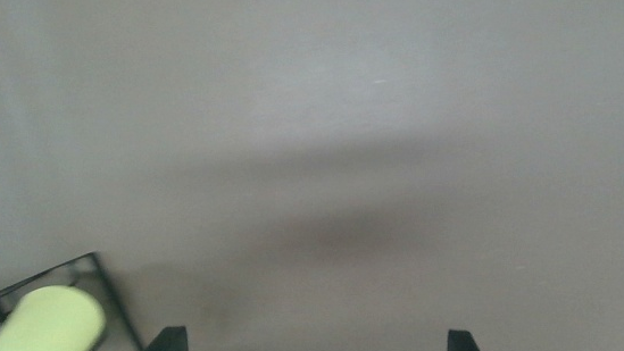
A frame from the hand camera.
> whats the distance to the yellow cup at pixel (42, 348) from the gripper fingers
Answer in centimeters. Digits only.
31.4
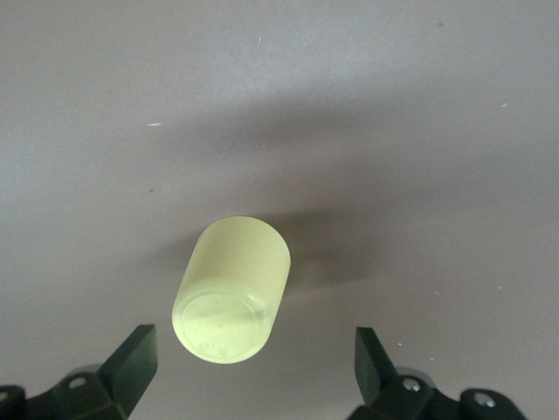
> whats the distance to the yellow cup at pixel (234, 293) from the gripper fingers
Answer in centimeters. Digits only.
2.7
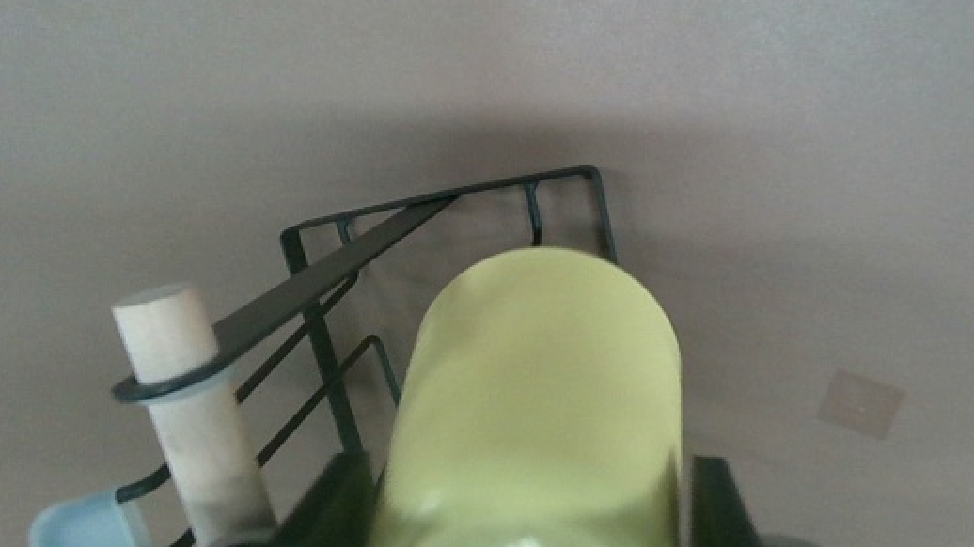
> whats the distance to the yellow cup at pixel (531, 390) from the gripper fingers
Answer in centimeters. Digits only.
2.7
